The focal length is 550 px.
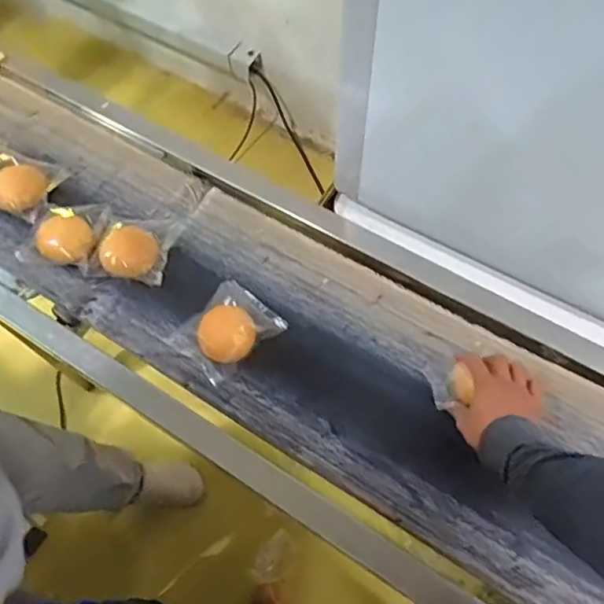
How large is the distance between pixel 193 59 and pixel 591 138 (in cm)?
154.4

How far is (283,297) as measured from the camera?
809 millimetres

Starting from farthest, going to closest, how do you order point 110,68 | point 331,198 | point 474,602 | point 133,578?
point 110,68
point 133,578
point 331,198
point 474,602

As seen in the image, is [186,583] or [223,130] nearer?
[186,583]

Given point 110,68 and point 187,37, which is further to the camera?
point 110,68

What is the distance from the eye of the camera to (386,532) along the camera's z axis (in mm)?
667

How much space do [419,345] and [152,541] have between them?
2.883 ft

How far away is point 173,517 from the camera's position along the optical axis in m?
1.30

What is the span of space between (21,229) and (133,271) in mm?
223

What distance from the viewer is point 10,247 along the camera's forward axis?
2.789ft

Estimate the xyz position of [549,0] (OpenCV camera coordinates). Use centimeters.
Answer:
(28.9, -35.2, 64.0)

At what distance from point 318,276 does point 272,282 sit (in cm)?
7.1

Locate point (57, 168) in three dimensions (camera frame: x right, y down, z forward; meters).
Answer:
(-0.400, -0.218, 0.898)

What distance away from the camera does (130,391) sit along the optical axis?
760 mm

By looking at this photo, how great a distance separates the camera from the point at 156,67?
2.04 metres

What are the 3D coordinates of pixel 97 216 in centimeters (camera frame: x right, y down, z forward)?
(-30.9, -12.9, 82.8)

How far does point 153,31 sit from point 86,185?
125.3 centimetres

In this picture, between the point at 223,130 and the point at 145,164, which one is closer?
the point at 145,164

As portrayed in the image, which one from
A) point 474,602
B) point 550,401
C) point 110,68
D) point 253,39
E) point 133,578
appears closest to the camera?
point 474,602

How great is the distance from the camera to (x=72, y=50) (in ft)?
6.78

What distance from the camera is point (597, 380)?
735 mm

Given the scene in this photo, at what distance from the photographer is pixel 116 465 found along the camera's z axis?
1184mm

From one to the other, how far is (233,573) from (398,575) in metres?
0.73
